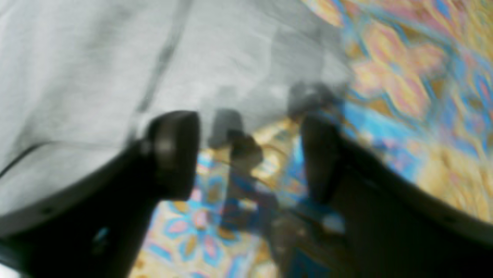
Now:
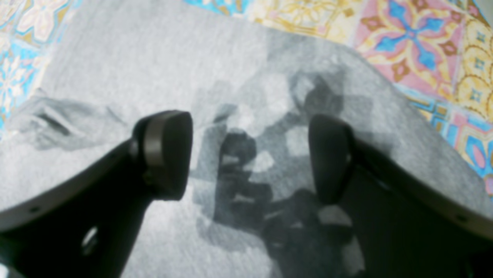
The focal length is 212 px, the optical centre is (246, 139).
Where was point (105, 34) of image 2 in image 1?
out of view
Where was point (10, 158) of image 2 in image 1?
[42, 81]
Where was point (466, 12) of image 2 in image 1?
out of view
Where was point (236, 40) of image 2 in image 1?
out of view
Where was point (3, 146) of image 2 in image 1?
[34, 70]
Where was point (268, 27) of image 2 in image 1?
out of view
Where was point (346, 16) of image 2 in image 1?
out of view
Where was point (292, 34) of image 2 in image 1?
out of view
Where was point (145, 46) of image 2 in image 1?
out of view
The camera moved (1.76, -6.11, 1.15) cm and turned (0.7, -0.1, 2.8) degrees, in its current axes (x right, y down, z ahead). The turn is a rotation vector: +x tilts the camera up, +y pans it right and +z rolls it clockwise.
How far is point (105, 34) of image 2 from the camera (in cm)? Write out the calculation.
Same point in image 1: out of view, so can't triangulate
Estimated depth ≈ 19.8 cm
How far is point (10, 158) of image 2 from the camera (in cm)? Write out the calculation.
Same point in image 1: (42, 81)
Lens distortion: too large to triangulate
Estimated depth ≈ 18.9 cm
